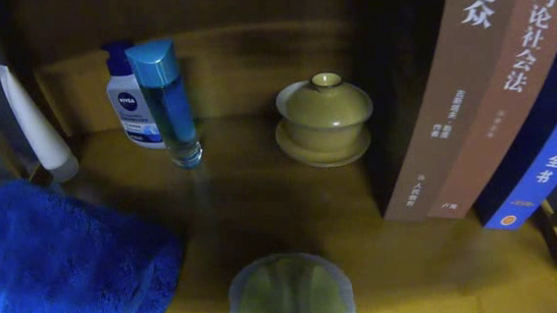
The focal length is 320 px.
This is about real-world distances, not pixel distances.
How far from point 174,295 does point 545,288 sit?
29.6 centimetres

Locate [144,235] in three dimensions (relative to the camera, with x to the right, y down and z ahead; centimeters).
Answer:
(-8.6, 5.4, 18.5)

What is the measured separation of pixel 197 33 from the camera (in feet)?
0.910

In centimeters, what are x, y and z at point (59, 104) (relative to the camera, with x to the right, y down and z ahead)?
(-26.6, -8.5, 32.2)

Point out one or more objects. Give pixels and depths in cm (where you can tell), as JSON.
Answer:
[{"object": "blue-capped clear bottle", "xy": [167, 98]}, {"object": "leaning white tube", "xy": [39, 126], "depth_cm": 25.2}, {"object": "pale translucent cup", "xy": [291, 302]}, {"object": "folded blue towel", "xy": [59, 287], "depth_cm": 14.5}, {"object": "wooden countertop", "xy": [446, 312], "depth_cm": 17.4}, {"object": "lidded olive tea bowl", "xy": [325, 118], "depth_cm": 25.2}]

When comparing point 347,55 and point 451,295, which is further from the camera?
point 347,55

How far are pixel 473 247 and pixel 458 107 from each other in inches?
5.41

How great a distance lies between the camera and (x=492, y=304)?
172mm

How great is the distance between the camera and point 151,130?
309 millimetres

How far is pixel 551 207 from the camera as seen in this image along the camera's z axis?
8.24 inches

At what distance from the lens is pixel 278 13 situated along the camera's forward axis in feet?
0.868

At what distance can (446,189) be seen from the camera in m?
0.213

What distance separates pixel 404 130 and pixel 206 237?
0.558 ft

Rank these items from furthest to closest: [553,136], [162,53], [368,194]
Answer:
1. [368,194]
2. [162,53]
3. [553,136]

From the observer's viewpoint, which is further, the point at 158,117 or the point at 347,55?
the point at 347,55

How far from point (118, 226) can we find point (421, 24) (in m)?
0.228

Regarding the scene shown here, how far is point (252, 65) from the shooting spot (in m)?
0.306

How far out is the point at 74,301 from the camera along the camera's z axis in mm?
141
